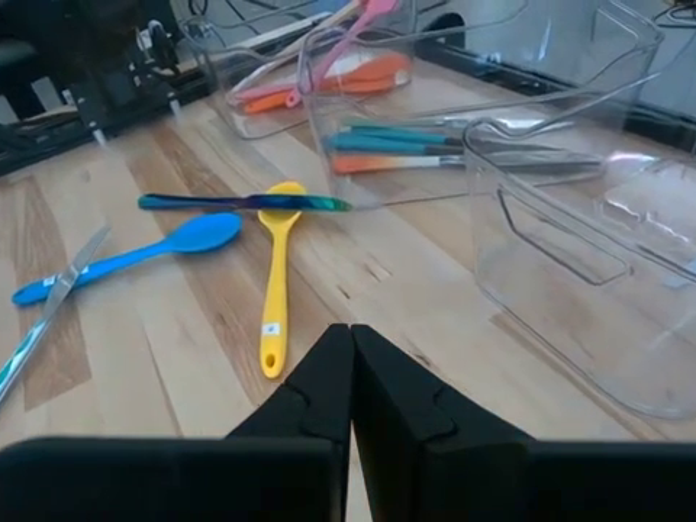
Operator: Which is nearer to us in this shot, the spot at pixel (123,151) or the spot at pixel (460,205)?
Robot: the spot at pixel (460,205)
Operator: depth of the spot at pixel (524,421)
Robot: 25.9 cm
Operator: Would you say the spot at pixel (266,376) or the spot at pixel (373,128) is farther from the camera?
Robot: the spot at pixel (373,128)
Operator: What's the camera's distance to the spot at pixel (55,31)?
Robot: 53.2 cm
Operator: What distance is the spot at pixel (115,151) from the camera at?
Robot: 56.5 cm
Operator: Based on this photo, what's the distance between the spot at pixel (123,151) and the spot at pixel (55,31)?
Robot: 15.9 cm
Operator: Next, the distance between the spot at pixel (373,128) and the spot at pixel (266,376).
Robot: 30.0 cm
